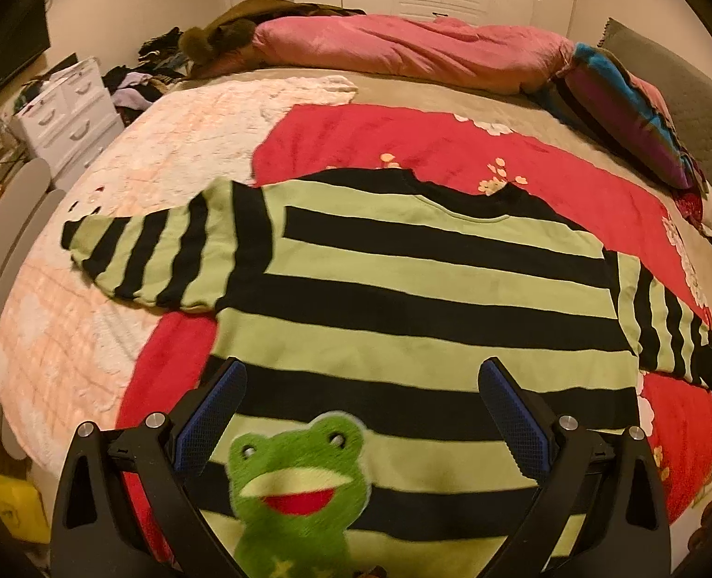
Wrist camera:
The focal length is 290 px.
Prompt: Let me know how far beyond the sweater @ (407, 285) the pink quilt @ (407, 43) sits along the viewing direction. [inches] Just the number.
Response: 10.5

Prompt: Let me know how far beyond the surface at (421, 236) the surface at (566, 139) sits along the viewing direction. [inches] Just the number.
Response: 7.6

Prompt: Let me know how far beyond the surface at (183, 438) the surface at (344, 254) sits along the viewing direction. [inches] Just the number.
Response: 8.1

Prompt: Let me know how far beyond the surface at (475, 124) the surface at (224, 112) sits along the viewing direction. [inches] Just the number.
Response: 2.8

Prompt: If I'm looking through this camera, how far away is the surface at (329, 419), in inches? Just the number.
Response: 7.4

